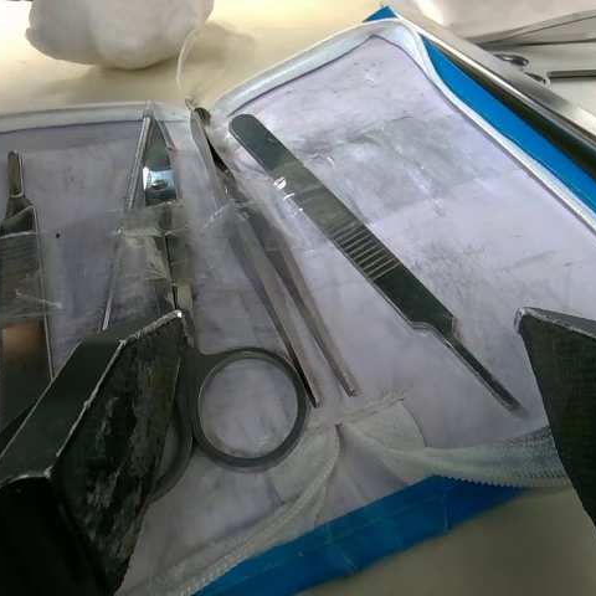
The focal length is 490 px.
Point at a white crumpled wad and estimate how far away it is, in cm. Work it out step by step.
Pixel: (119, 26)
Edges: (26, 34), (188, 34)
Apparent size = 188 − 26 = 162 px
True size ≈ 7.2 cm
Depth = focal length × true size ÷ apparent size = 490 × 7.2 ÷ 162 = 21.8 cm
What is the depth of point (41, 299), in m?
0.116
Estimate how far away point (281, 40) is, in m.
0.238
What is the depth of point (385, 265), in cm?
12.0
